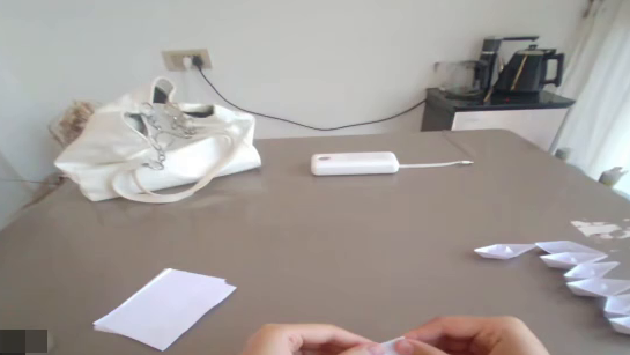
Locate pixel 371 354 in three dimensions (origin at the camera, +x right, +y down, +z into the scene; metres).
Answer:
(0.036, 0.148, 0.207)

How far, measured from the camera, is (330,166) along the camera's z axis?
2.144ft

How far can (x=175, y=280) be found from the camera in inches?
14.83

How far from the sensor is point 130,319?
0.319 m

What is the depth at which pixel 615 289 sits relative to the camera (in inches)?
12.60

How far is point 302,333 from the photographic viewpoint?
214mm

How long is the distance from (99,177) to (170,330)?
38.1cm

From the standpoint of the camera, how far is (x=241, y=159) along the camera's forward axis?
26.13 inches

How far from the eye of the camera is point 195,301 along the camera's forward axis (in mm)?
340

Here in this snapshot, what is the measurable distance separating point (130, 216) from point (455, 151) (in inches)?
23.46

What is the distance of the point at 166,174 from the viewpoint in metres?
0.609

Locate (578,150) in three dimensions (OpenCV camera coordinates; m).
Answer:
(1.001, -0.127, 1.448)

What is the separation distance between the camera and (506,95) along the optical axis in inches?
53.49

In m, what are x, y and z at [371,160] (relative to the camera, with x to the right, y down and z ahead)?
(0.098, -0.034, 0.658)
